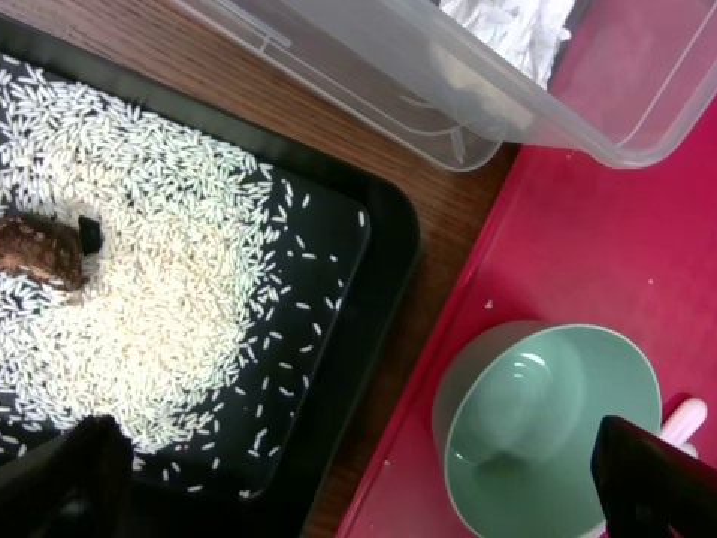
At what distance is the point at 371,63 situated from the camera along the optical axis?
0.715 feet

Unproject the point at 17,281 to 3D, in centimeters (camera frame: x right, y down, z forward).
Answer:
(-14.3, 0.5, 20.2)

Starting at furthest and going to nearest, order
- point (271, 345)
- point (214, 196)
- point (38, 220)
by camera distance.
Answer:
point (271, 345)
point (214, 196)
point (38, 220)

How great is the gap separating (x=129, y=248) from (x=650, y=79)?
0.702ft

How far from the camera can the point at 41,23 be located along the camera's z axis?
0.624ft

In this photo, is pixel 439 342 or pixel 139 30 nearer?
pixel 139 30

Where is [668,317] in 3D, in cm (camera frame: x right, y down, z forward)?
(18.9, 3.0, 29.2)

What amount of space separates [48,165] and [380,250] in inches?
5.73

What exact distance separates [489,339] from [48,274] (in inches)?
8.03

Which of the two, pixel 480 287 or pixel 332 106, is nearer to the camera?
pixel 332 106

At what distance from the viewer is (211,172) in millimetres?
213

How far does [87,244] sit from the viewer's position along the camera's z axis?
0.201 meters

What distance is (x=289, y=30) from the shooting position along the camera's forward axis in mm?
209

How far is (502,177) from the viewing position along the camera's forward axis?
0.825 ft

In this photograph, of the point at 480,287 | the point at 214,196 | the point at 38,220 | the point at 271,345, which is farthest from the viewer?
the point at 480,287

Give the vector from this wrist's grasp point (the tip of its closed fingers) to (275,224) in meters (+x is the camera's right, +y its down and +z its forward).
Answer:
(-0.038, -0.054, 0.130)

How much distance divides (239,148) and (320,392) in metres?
0.123

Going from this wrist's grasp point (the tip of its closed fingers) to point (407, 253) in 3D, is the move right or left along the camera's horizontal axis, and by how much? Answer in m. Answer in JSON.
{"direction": "right", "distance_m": 0.021}

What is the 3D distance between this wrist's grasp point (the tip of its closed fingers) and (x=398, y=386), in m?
0.168

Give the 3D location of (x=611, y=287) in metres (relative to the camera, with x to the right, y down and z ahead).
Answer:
(0.146, 0.011, 0.277)

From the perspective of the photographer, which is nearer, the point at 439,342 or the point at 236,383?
the point at 236,383

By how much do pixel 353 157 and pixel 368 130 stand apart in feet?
0.047

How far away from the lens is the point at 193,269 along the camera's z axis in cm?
21.9

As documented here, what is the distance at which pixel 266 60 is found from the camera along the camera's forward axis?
21.2 cm

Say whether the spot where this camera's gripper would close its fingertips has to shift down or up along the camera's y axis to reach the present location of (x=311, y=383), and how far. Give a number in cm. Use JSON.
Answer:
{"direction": "down", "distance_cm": 2.4}

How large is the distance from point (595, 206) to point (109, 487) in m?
0.260

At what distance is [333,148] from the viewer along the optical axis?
0.228 m
